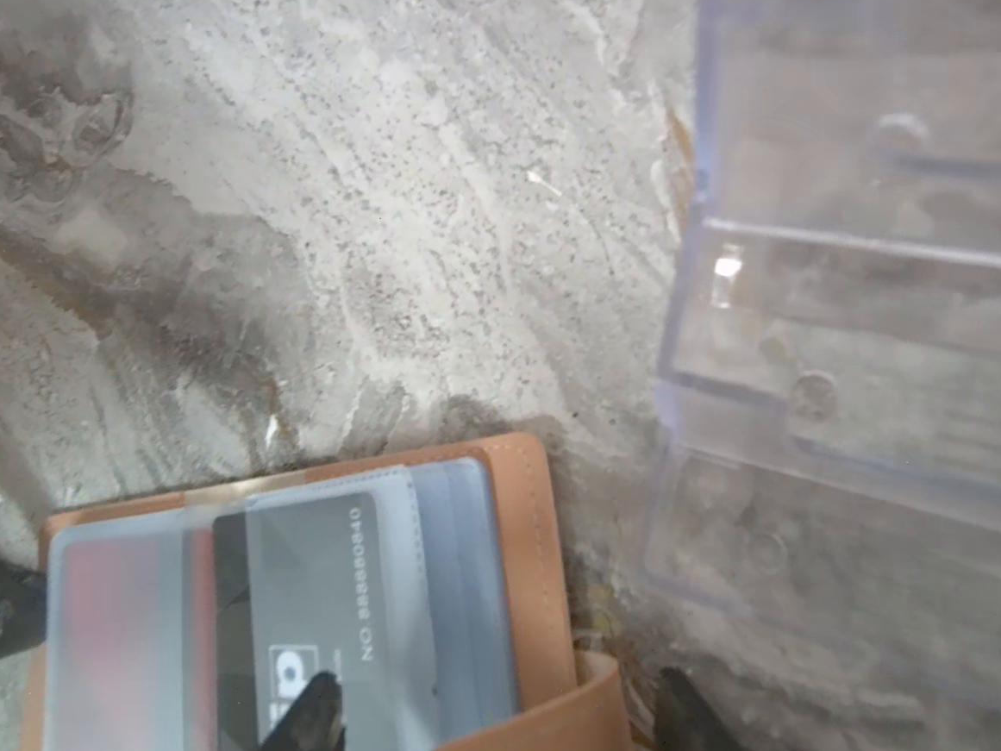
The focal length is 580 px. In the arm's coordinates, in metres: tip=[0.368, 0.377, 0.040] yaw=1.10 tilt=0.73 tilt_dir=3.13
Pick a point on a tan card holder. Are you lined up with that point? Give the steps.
Tan card holder: pixel (528, 548)
Where the gripper would land if lowered vertically: (505, 705)
Gap right in the image ≈ -0.003 m
Gap up in the image ≈ 0.022 m
Image right, in the arm's axes = (cos(yaw), sin(yaw)) = (cos(1.10), sin(1.10)) = (0.454, 0.891)
Image up, in the arm's axes = (-sin(yaw), cos(yaw)) = (-0.891, 0.454)
Move = gap right · image right + gap up · image up = -0.003 · (0.454, 0.891) + 0.022 · (-0.891, 0.454) = (-0.021, 0.007) m
Target = tip + move = (0.368, 0.377) + (-0.021, 0.007) = (0.347, 0.384) m
Length of the move = √((-0.021)² + 0.007²) = 0.022 m
Lined up (within 0.02 m)? 0.022 ≥ 0.02, so no
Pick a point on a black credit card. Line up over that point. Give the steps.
Black credit card: pixel (297, 580)
Where the gripper would land if lowered vertically: (505, 705)
Gap right in the image ≈ -0.055 m
Gap up in the image ≈ 0.013 m
Image right, in the arm's axes = (cos(yaw), sin(yaw)) = (cos(1.10), sin(1.10)) = (0.454, 0.891)
Image up, in the arm's axes = (-sin(yaw), cos(yaw)) = (-0.891, 0.454)
Move = gap right · image right + gap up · image up = -0.055 · (0.454, 0.891) + 0.013 · (-0.891, 0.454) = (-0.037, -0.043) m
Target = tip + move = (0.368, 0.377) + (-0.037, -0.043) = (0.331, 0.334) m
Length of the move = √((-0.037)² + (-0.043)²) = 0.057 m
Lined up to begin with (within 0.02 m)? 0.057 ≥ 0.02, so no
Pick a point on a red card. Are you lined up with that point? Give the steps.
Red card: pixel (118, 653)
Where the gripper would land if lowered vertically: (505, 705)
Gap right in the image ≈ -0.113 m
Gap up in the image ≈ -0.007 m, ignoring height (the point only appears above the landing spot because of the viewpoint)
Image right, in the arm's axes = (cos(yaw), sin(yaw)) = (cos(1.10), sin(1.10)) = (0.454, 0.891)
Image up, in the arm's axes = (-sin(yaw), cos(yaw)) = (-0.891, 0.454)
Move = gap right · image right + gap up · image up = -0.113 · (0.454, 0.891) + (-0.007) · (-0.891, 0.454) = (-0.045, -0.104) m
Target = tip + move = (0.368, 0.377) + (-0.045, -0.104) = (0.323, 0.273) m
Length of the move = √((-0.045)² + (-0.104)²) = 0.113 m
Lined up (within 0.02 m)? 0.113 ≥ 0.02, so no
